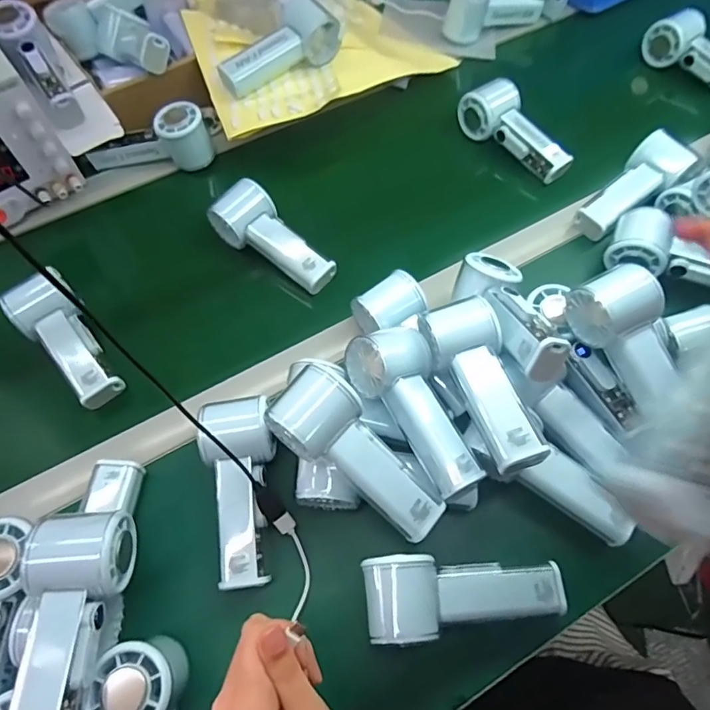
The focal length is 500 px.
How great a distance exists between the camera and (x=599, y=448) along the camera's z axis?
437 millimetres

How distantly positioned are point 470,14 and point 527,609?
2.514 ft

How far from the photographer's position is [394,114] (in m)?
0.752

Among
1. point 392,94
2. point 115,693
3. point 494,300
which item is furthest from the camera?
point 392,94

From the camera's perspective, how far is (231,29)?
67.6 centimetres

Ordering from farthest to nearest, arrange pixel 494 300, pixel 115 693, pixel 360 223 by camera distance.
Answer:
pixel 360 223
pixel 494 300
pixel 115 693

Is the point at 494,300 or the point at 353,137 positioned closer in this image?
the point at 494,300

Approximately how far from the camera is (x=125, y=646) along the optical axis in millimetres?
342

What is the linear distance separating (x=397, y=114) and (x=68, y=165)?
450mm

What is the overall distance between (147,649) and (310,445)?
176mm

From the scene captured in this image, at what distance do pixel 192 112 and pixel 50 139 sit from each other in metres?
0.156

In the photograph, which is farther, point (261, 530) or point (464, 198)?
point (464, 198)

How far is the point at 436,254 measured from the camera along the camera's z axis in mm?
829

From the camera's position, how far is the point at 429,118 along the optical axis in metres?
0.733

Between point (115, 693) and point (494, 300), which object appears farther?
point (494, 300)

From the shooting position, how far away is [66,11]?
0.665m

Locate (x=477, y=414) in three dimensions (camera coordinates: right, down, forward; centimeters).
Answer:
(9.8, 4.8, 40.2)

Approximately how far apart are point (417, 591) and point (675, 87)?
0.801 m

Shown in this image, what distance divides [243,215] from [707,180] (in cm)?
47.6

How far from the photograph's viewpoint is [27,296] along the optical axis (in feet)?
1.649

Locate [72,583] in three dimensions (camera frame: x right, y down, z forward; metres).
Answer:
(-0.191, 0.154, 0.340)

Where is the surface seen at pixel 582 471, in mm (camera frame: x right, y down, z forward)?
(193, 99, 427)

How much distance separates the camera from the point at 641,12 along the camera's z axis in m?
0.854
